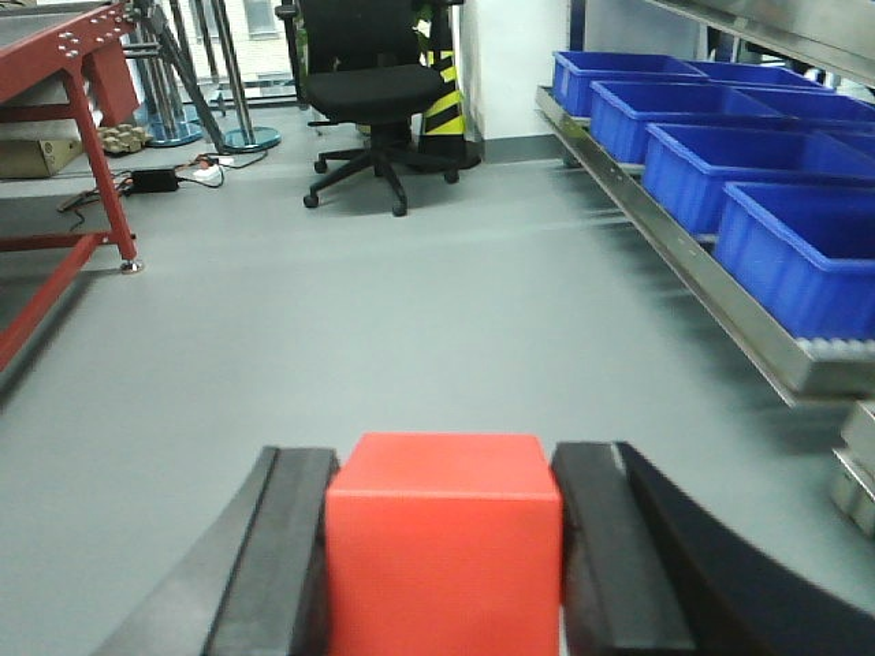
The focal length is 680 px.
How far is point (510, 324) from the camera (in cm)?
191.0
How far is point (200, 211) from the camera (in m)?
2.723
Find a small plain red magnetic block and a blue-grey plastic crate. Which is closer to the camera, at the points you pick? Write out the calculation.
Small plain red magnetic block: at (445, 522), depth ≈ 9.6 cm
Blue-grey plastic crate: at (691, 160), depth ≈ 153.2 cm
Depths: 9.6 < 153.2
Answer: small plain red magnetic block
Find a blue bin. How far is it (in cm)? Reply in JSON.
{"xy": [797, 245], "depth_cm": 117.7}
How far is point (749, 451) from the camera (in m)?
1.452
